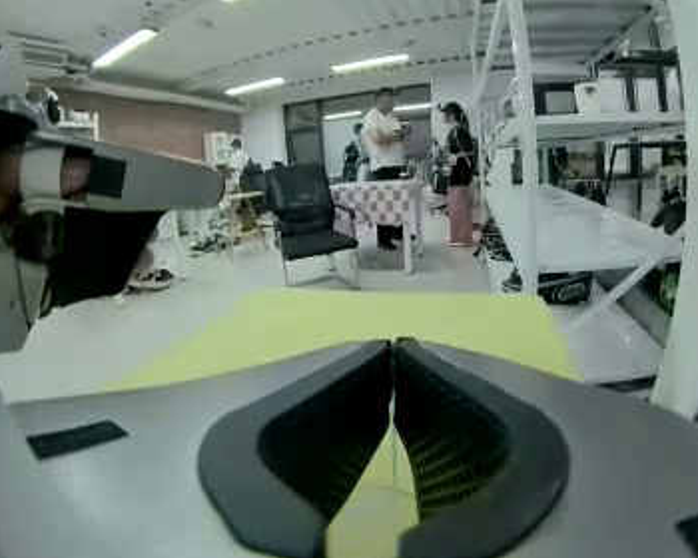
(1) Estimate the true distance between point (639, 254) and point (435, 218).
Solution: 150.5 inches
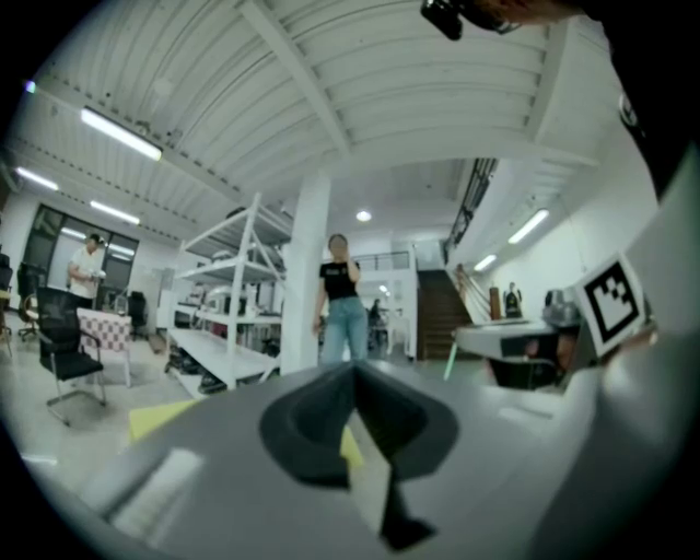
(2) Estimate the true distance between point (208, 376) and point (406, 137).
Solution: 124.8 inches
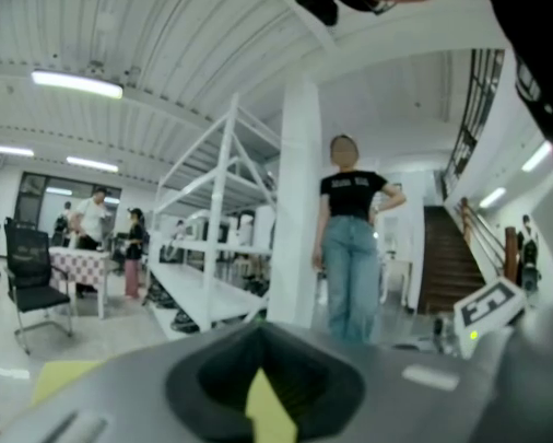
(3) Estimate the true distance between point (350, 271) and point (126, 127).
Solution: 145.5 inches
